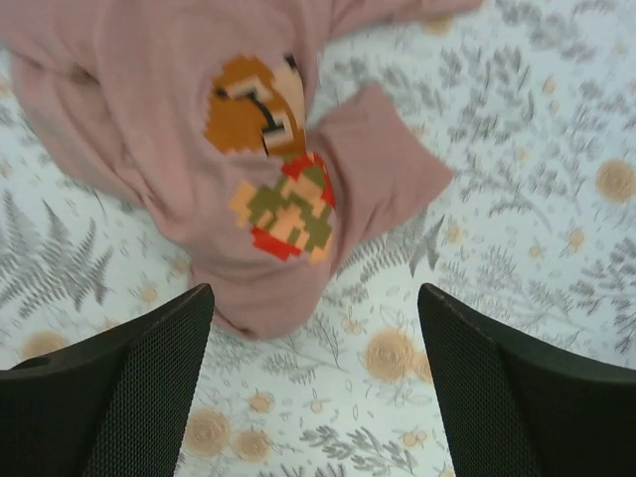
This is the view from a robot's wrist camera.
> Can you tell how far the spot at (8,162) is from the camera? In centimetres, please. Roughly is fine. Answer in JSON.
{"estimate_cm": 32}
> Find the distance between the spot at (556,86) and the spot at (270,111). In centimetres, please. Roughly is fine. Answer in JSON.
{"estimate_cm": 27}
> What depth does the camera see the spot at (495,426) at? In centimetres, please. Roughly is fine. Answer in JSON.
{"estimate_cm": 9}
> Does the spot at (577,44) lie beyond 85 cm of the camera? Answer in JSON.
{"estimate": false}
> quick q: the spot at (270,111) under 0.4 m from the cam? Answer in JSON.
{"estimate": true}
